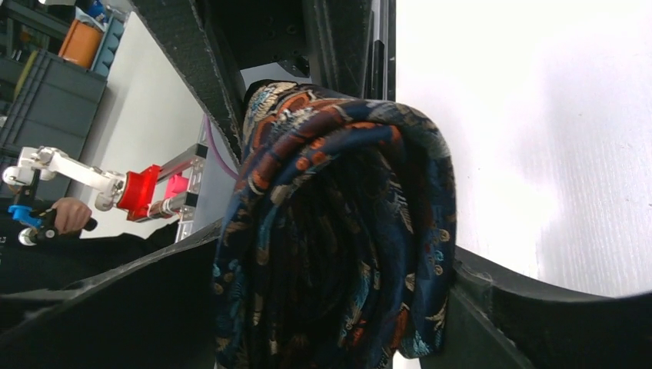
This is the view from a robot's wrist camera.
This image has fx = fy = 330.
Which has the larger distance to the camera, point (262,304) or point (154,194)? point (154,194)
Camera distance of point (276,201), in cm? 8.0
Need depth of point (551,134) from the camera. [cm] 26.1
What is the depth value of point (626,76), in cm? 23.6
For this image, is point (213,47) less than 5.5 cm away from the camera? no
Range to point (403,314), in cm? 9.5
